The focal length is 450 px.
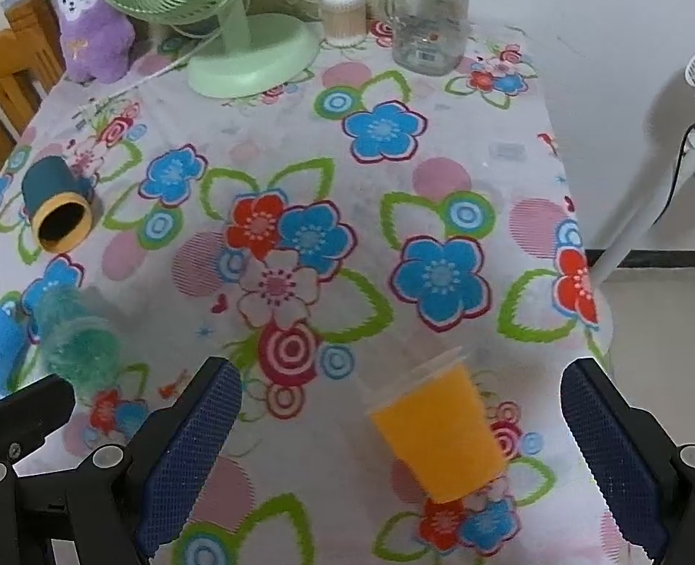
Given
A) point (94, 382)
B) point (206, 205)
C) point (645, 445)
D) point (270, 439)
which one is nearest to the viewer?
point (645, 445)

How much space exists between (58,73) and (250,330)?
2.013 ft

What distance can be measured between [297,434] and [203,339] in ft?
0.35

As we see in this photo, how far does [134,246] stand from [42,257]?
128mm

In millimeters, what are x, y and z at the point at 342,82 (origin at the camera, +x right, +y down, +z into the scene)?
(-9, -225, 472)

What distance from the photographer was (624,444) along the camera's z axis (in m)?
0.07

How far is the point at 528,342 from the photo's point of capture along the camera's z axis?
31.6 centimetres

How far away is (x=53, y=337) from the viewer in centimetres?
27.4

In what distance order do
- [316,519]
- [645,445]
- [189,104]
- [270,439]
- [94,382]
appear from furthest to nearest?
[189,104] > [94,382] > [270,439] > [316,519] > [645,445]

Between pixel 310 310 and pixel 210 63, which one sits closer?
pixel 310 310

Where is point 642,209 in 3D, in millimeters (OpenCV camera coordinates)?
(502, -117, 639)

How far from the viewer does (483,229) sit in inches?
14.39

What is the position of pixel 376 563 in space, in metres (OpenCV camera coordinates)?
(0.013, 0.187, 0.256)

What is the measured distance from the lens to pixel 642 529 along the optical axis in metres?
0.06

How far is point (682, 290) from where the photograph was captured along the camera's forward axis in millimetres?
1046

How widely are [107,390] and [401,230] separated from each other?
28.5 cm

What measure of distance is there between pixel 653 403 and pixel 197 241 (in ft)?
3.64

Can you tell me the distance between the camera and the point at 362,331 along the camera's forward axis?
13.16 inches

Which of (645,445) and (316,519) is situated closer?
(645,445)

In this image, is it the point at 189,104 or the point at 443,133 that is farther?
the point at 189,104

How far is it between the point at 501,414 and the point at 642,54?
0.61m

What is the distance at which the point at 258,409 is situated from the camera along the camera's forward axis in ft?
1.03

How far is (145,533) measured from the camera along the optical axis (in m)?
0.07
